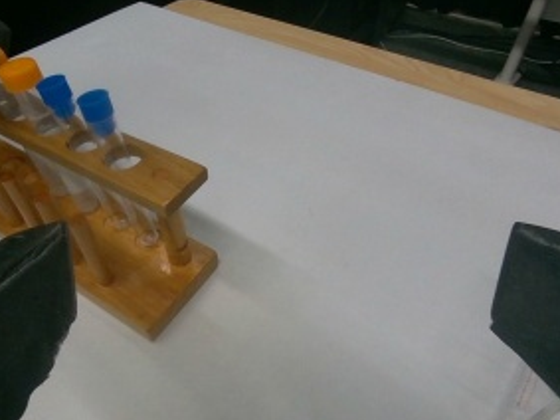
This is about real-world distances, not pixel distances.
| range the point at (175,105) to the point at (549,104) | 38.8 cm |
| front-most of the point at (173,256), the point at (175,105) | The point at (173,256) |
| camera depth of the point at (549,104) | 47.6 cm |
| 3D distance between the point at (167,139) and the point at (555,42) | 203.5 cm |
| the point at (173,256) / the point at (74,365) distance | 8.3 cm |
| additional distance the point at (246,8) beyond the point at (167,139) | 123.4 cm |
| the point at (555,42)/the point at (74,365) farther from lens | The point at (555,42) |
